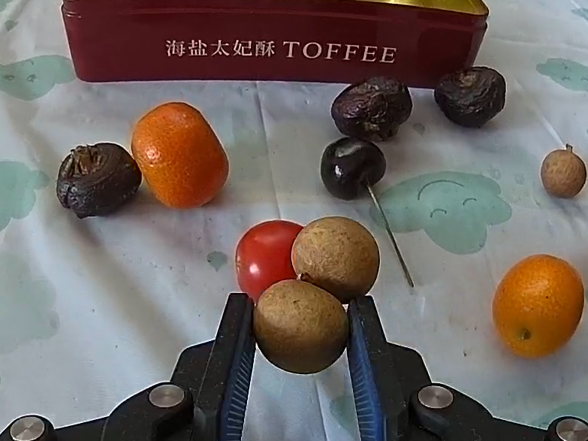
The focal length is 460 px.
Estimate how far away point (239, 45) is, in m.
0.229
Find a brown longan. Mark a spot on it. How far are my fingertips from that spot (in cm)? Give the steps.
Where the fingertips would meet: pixel (299, 308), depth ≈ 13.1 cm
Brown longan: pixel (300, 324), depth ≈ 10.7 cm
Forward = object depth - fingertip depth = 10.7 - 13.1 = -2.4 cm
Right of the fingertips ≈ 0.0 cm
Down from the fingertips ≈ -0.2 cm
Total distance = √(forward² + right² + down²) = √((-2.4)² + 0.0² + (-0.2)²) = 2.4 cm
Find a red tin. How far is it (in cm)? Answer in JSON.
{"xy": [273, 40], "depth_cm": 22.9}
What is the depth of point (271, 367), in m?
0.146
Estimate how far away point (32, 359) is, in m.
0.136
